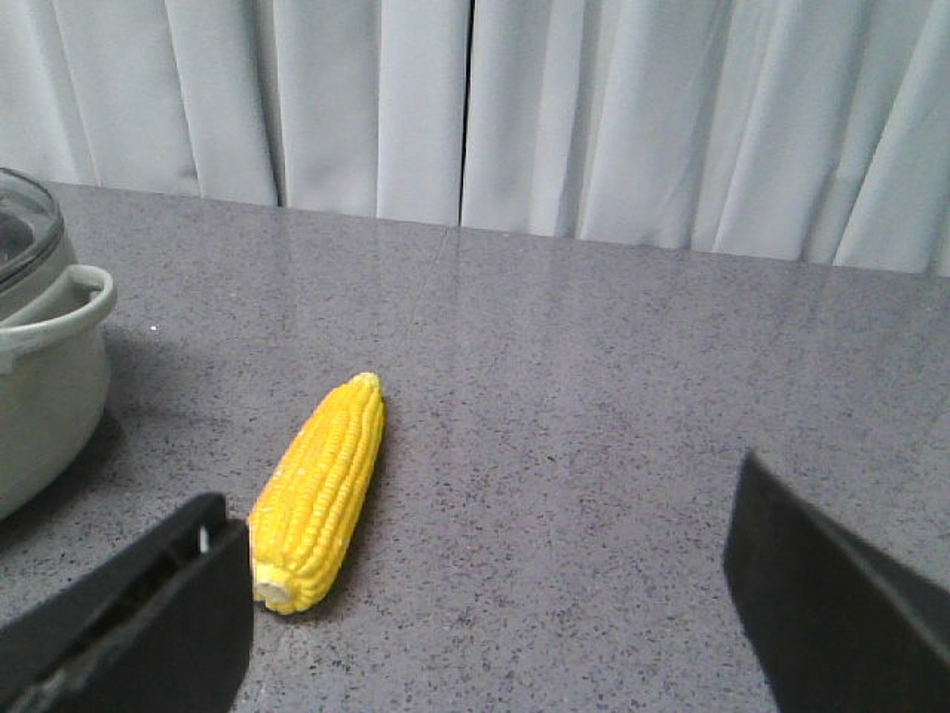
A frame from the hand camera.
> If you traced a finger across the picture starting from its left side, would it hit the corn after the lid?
yes
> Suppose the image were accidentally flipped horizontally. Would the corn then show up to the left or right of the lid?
left
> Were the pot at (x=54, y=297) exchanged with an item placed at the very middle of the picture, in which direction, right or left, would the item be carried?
left
